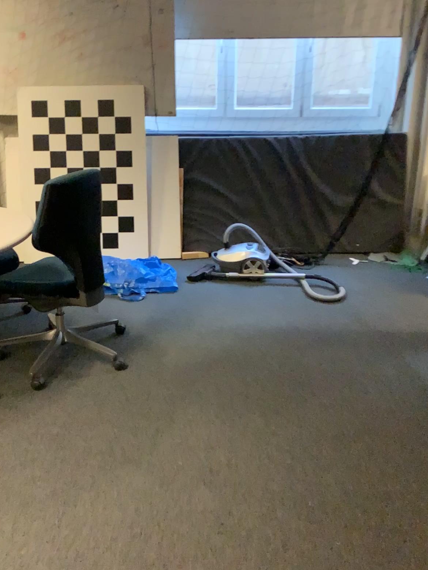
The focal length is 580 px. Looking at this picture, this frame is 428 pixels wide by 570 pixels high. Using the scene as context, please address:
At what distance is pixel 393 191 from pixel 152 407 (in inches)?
105

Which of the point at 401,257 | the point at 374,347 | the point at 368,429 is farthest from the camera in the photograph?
the point at 401,257

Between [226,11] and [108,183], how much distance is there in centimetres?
148

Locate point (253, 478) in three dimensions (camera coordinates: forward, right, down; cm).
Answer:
(215, 14, 70)

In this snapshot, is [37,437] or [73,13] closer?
[37,437]

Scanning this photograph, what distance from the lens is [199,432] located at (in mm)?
2404

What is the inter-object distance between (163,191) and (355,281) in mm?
1538

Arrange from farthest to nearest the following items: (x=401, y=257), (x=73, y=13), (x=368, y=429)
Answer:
(x=401, y=257)
(x=73, y=13)
(x=368, y=429)

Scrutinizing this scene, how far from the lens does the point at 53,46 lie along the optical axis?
159 inches

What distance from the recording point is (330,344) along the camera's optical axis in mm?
3111

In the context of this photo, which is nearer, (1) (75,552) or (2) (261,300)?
(1) (75,552)

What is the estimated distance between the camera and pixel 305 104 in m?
4.68

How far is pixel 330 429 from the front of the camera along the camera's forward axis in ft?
7.95

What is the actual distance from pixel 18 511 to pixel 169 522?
514mm

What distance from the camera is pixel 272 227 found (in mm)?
4421

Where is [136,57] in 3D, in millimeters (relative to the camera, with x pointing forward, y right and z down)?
(4050, -554, -1620)

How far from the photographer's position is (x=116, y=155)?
419cm

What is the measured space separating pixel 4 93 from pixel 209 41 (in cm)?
162

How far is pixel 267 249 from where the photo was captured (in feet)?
14.4

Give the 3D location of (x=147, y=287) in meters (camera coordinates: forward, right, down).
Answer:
(3.74, -0.43, 0.01)

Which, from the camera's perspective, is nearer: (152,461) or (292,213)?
(152,461)

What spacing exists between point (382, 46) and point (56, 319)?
3298mm

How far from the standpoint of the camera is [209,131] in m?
4.44
